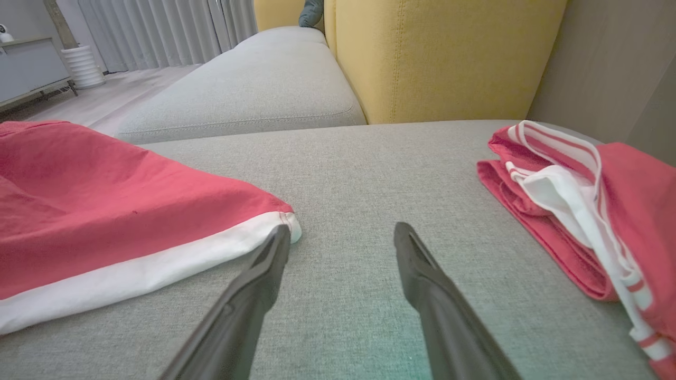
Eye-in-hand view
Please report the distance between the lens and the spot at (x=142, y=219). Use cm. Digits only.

16.1

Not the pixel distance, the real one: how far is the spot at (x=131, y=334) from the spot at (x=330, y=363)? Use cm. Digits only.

10.8

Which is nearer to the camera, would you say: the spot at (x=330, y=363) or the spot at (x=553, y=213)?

spot at (x=330, y=363)

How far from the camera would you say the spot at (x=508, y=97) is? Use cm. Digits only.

48.1

